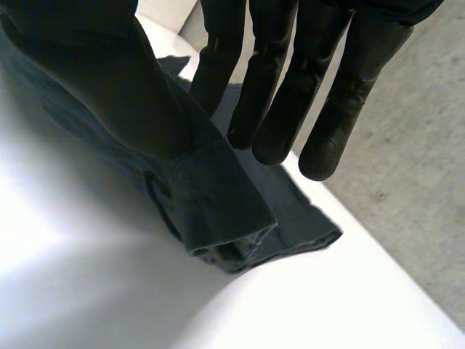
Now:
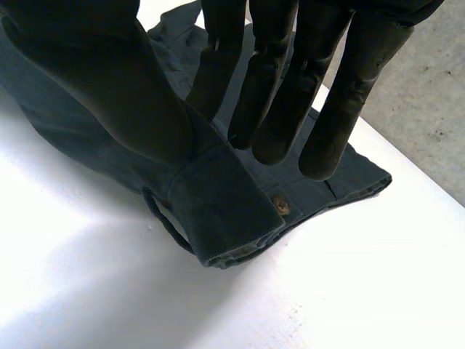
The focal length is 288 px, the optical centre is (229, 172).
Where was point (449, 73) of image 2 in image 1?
[388, 140]
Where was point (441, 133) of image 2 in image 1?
[381, 194]
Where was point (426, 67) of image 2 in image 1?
[369, 133]
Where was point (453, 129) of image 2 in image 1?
[391, 192]
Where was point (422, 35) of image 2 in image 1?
[369, 103]
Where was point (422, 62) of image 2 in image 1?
[366, 128]
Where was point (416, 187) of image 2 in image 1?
[359, 245]
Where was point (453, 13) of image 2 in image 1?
[390, 90]
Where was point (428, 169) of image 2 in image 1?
[370, 227]
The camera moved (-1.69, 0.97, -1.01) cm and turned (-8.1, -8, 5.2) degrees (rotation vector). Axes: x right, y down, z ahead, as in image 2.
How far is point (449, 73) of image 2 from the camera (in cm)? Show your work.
Same point in image 1: (388, 140)
Lens distortion: small
Corrected for the turn = (388, 140) rotated by (8.1, 8, -5.2) degrees = (445, 74)
Parallax in x = 445 − 449 = -4 px, too small to triangulate
Estimated depth ≈ 55.3 cm
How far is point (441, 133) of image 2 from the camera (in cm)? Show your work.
Same point in image 1: (381, 194)
Lens distortion: small
Corrected for the turn = (381, 194) rotated by (8.1, 8, -5.2) degrees = (437, 136)
Parallax in x = 437 − 441 = -4 px, too small to triangulate
Estimated depth ≈ 57.7 cm
